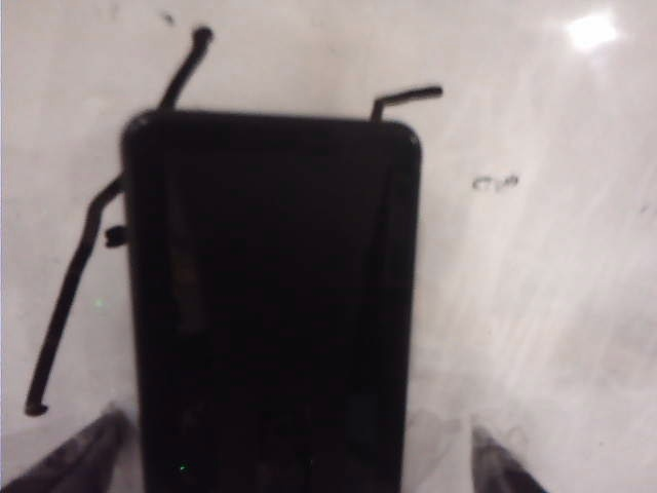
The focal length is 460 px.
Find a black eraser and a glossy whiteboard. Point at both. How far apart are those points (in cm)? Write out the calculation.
Black eraser: pixel (272, 299), depth ≈ 9.8 cm
Glossy whiteboard: pixel (533, 307), depth ≈ 12.2 cm
Gap in the image plane ≈ 6.5 cm
Depth gap = 12.2 - 9.8 = 2.4 cm
Straight-line distance = √(gap in the image plane² + depth gap²) = √(6.5² + 2.4²) = 6.9 cm
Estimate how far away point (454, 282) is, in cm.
11.5
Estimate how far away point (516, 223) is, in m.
0.12
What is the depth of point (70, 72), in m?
0.09
